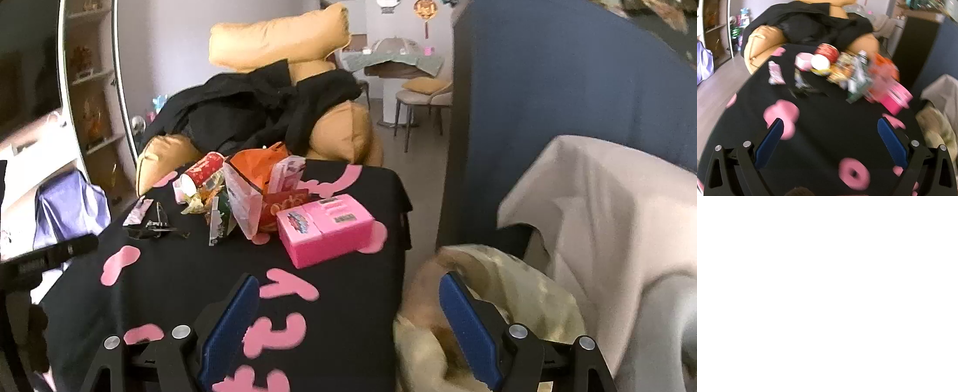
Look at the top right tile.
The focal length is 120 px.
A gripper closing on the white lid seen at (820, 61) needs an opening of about 4.4 cm.
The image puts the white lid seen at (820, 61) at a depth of 31.8 cm.
